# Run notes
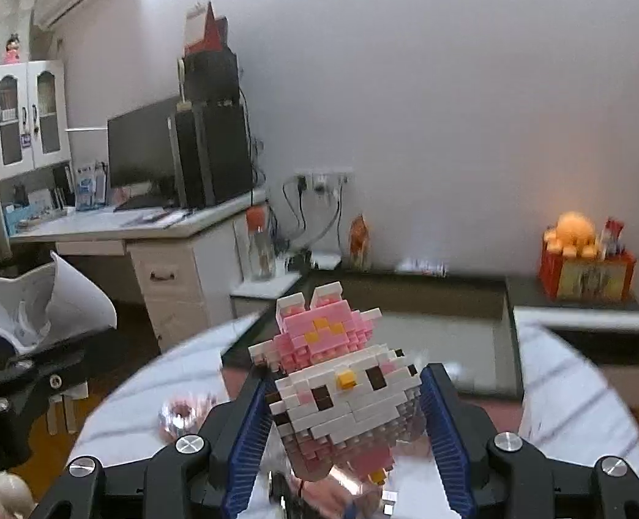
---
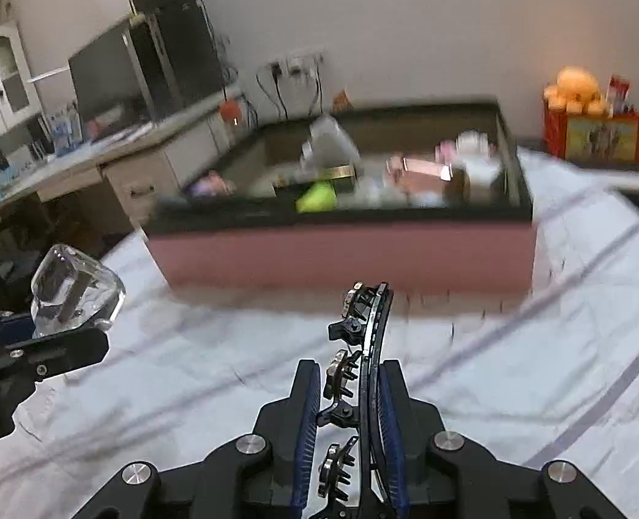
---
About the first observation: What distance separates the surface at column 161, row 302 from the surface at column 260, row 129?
About 2.5 feet.
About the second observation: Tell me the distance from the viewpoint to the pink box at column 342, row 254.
About 0.7 feet.
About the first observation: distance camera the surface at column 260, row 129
About 4.8 feet.
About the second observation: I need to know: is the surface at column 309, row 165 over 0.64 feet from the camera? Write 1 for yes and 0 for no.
1
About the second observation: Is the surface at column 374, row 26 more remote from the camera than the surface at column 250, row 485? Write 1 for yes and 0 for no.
1
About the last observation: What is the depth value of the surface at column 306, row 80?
About 4.1 feet.
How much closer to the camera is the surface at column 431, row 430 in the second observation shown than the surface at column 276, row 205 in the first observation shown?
4.8 feet.
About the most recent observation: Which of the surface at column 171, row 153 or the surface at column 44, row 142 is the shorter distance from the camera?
The surface at column 171, row 153.
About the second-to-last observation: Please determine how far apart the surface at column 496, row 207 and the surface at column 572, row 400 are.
About 3.5 feet.
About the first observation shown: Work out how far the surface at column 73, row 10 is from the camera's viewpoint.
About 5.1 feet.
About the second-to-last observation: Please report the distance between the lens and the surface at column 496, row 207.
About 4.1 feet.
